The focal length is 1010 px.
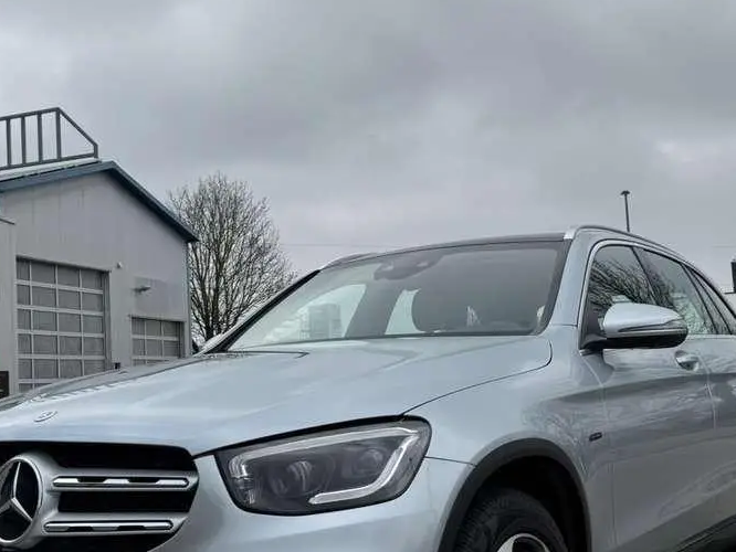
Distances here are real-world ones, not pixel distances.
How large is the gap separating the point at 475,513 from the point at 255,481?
56 cm

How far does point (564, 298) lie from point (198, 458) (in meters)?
1.64

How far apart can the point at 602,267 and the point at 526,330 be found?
30.9 inches

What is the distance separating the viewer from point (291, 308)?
4255 mm

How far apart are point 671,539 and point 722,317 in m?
1.88

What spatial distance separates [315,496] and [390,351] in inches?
33.0

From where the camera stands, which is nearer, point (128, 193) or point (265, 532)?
point (265, 532)

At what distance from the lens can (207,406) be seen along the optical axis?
8.07 ft

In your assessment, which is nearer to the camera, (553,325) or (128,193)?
(553,325)

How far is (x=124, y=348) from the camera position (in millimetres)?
28948

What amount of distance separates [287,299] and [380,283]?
0.50 m

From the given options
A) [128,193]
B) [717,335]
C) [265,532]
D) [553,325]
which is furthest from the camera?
[128,193]

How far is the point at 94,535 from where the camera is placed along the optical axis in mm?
2293

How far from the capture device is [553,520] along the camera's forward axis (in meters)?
2.79

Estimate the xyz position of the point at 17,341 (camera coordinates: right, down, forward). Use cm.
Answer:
(-837, 157, 2370)

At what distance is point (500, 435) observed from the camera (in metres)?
2.57

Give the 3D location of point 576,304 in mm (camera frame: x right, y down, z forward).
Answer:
(703, 97, 3480)

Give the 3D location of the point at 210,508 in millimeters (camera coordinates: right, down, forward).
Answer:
(-347, 513, 2205)

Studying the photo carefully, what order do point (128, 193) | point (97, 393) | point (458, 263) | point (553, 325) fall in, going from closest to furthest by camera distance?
point (97, 393), point (553, 325), point (458, 263), point (128, 193)

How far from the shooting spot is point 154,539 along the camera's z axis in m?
2.24

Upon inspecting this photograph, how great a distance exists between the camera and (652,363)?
371 centimetres

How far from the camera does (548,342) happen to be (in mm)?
3182

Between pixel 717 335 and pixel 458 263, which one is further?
pixel 717 335
